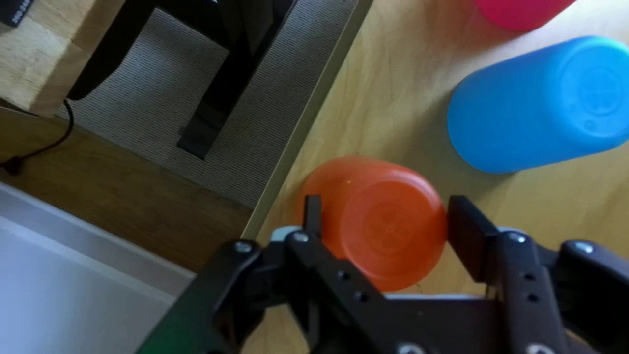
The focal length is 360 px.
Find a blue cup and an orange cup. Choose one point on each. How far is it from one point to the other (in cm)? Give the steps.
Blue cup: pixel (538, 111), depth ~ 17.7 cm
Orange cup: pixel (383, 218), depth ~ 15.8 cm
Offset across the image ~ 9.4 cm
Depth offset = 17.7 - 15.8 = 1.9 cm
Distance = sqrt(offset across the image**2 + depth offset**2) = sqrt(9.4**2 + 1.9**2) = 9.6 cm
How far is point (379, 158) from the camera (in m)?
0.246
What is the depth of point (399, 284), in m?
0.158
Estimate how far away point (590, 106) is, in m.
0.167
